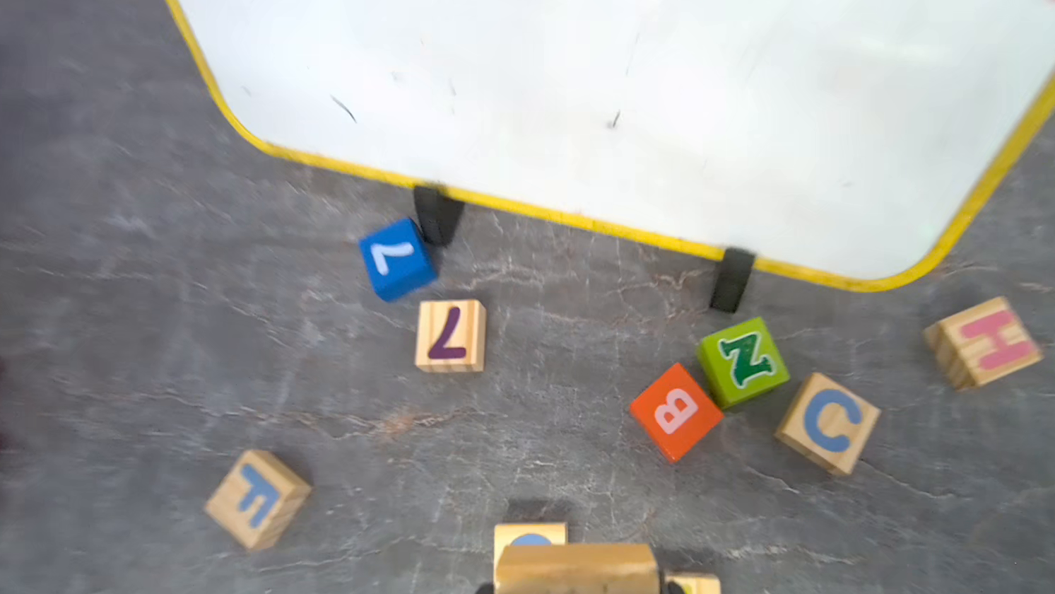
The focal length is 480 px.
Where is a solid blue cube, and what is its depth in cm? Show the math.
Position in the image: (400, 268)
Opposite edges: (368, 273), (424, 247)
Span in the image = sqrt((424 - 368)**2 + (273 - 247)**2) = 62 px
True span ~ 2.9 cm
Depth = focal length * true span / span in the image = 480 * 2.9 / 62 = 22.5 cm
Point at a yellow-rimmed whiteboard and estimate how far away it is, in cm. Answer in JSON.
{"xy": [786, 94], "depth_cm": 16.5}
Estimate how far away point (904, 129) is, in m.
0.159
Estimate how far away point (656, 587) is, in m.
0.084
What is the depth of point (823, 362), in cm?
21.6
